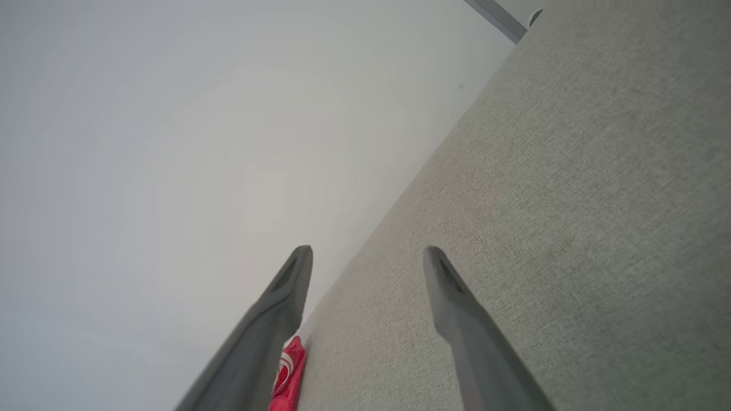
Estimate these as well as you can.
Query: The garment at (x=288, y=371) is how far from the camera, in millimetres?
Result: 456 mm, roughly.
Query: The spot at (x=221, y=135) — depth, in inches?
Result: Looks like 21.7 in.
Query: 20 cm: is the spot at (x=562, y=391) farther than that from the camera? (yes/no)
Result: no
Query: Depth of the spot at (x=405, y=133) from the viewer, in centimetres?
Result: The spot at (x=405, y=133) sits about 55.9 cm away.
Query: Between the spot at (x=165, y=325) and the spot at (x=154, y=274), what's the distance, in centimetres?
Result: roughly 20.7 cm
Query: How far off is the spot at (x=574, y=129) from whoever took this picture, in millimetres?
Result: The depth is 184 mm.
